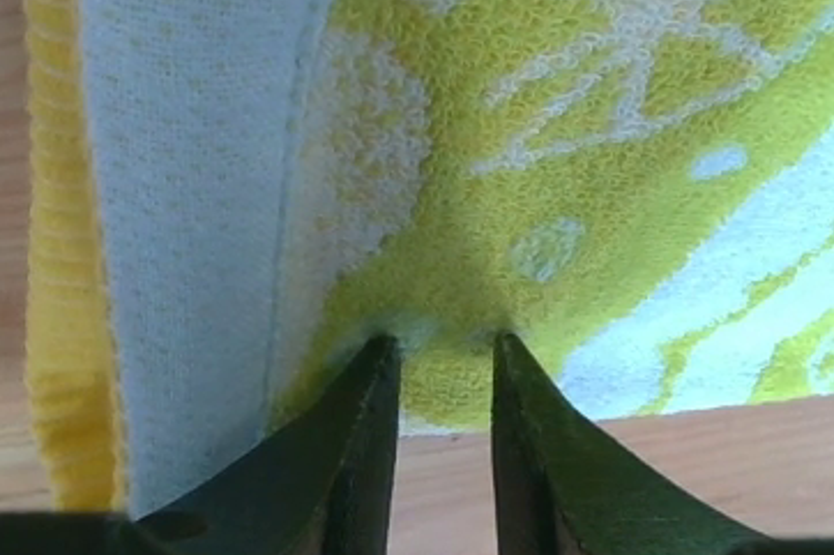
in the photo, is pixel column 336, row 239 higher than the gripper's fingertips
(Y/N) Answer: Y
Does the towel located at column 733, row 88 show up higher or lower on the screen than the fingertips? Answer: higher
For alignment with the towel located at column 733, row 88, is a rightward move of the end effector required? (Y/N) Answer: Y
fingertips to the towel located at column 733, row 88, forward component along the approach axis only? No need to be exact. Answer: 1 cm
